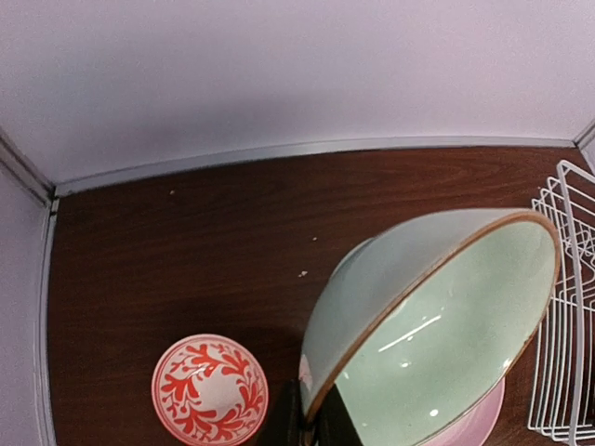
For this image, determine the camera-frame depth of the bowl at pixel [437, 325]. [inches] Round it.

roughly 5 inches

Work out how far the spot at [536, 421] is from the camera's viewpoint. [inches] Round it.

roughly 12 inches

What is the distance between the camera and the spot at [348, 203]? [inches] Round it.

roughly 17 inches

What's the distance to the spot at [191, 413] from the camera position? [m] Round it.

roughly 0.27 metres

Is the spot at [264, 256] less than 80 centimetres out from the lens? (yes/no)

yes

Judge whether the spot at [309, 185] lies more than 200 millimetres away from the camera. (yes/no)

yes

